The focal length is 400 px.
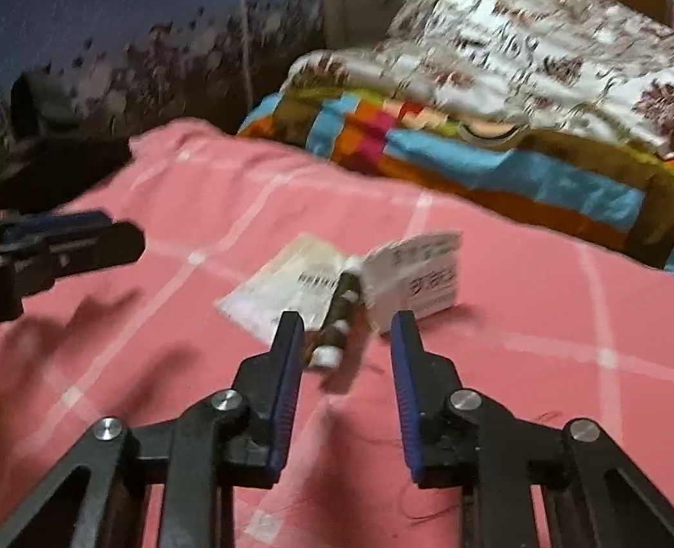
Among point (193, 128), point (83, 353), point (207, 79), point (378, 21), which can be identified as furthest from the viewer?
point (378, 21)

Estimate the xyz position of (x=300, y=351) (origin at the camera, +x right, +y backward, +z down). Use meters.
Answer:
(-0.010, -0.111, 0.022)

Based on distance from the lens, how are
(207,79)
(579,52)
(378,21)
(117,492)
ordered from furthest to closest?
(378,21)
(207,79)
(579,52)
(117,492)

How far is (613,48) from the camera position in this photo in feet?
2.22

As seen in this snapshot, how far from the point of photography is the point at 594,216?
44.6cm

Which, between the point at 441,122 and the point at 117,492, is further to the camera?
the point at 441,122

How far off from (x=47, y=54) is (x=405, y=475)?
956 millimetres

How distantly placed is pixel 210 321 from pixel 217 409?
0.10 meters

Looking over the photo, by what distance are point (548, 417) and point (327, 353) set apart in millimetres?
86

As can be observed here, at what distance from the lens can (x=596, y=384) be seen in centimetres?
13.0

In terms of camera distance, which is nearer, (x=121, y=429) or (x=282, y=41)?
(x=121, y=429)

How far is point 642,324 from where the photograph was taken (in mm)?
153

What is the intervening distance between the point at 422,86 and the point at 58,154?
0.58m

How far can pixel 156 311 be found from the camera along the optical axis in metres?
0.18

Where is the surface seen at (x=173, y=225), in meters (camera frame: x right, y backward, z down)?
(-0.105, -0.239, -0.029)

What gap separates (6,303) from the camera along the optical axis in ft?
0.28

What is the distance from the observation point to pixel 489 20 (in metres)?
0.88

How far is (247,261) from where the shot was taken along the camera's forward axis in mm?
210

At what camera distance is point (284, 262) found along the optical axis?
0.660ft

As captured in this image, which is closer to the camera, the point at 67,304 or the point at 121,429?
the point at 121,429

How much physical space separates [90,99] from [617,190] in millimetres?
1036

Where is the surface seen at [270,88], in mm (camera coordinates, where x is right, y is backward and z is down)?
(-245, -1306, -662)
